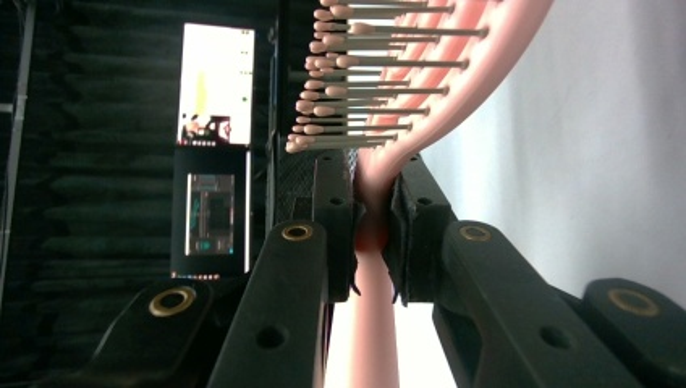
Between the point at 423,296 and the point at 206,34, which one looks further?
the point at 206,34

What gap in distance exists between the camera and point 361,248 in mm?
101

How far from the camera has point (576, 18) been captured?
0.378 feet

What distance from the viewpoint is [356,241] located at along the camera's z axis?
0.330 feet

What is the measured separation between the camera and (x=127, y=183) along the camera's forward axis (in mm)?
1971

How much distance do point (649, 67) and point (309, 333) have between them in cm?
11.1

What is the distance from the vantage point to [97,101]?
201.4cm

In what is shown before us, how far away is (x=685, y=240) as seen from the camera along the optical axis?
0.084 metres

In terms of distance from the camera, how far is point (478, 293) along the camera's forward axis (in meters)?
0.060

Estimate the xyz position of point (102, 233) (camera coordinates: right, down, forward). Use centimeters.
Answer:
(-130.8, 22.1, 190.8)

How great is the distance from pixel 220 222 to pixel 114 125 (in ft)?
3.323

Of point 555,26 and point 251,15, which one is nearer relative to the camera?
point 555,26

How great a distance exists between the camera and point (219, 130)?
1.675 meters

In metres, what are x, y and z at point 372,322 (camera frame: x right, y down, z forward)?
(0.009, 0.036, 0.097)

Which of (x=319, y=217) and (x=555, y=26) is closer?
(x=319, y=217)

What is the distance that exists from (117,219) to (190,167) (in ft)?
2.223

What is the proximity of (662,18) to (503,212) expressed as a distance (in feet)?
0.267
